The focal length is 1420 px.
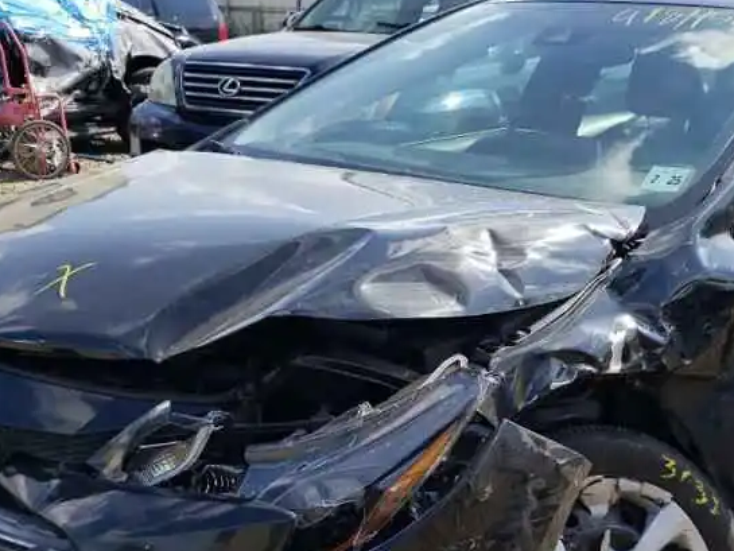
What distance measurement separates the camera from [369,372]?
2667mm

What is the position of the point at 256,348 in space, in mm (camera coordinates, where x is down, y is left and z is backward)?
(140, 208, -2710)

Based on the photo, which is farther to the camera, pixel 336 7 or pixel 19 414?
pixel 336 7

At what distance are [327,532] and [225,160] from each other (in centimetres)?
160

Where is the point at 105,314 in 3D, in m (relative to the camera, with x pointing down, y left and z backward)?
(0.08, 0.49, -2.70)

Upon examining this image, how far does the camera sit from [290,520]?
2.31 metres

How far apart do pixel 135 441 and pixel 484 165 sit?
1.35 m

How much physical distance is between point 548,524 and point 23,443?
970mm

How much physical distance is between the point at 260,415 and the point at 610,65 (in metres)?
1.58

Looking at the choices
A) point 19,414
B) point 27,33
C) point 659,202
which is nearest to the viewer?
point 19,414

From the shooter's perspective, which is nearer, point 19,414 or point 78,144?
point 19,414

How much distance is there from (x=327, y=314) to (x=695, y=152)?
3.62 feet

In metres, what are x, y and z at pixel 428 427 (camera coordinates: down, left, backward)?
(0.26, -0.11, -2.45)

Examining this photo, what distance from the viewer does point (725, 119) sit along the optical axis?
132 inches

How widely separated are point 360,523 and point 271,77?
681 centimetres

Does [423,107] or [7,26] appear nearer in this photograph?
[423,107]

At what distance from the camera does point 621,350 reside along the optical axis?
9.15 feet

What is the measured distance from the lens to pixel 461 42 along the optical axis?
4176 millimetres

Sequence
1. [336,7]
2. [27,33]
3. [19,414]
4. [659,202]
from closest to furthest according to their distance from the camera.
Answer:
[19,414]
[659,202]
[336,7]
[27,33]

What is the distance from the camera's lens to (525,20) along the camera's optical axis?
13.5 ft

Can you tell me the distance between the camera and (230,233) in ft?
9.65

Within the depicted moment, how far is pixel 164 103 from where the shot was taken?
9369 mm

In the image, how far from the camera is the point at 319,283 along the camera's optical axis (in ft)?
8.90
